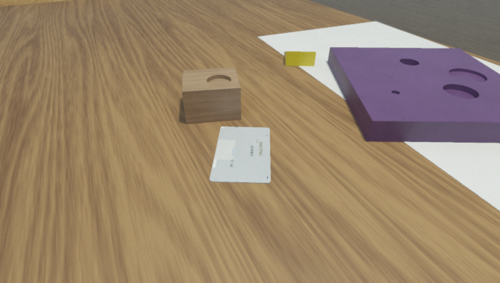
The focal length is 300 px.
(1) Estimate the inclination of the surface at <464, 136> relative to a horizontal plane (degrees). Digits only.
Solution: 90
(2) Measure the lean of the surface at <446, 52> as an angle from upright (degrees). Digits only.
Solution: 90
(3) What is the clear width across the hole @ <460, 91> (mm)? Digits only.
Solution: 37
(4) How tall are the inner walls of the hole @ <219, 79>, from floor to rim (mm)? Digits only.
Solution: 5
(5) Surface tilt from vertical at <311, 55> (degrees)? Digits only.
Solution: 0
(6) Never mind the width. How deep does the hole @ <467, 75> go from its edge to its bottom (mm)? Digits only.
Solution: 4
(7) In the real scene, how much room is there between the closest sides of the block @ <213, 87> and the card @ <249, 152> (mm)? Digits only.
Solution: 12
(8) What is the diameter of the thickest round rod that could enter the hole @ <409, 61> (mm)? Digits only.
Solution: 25
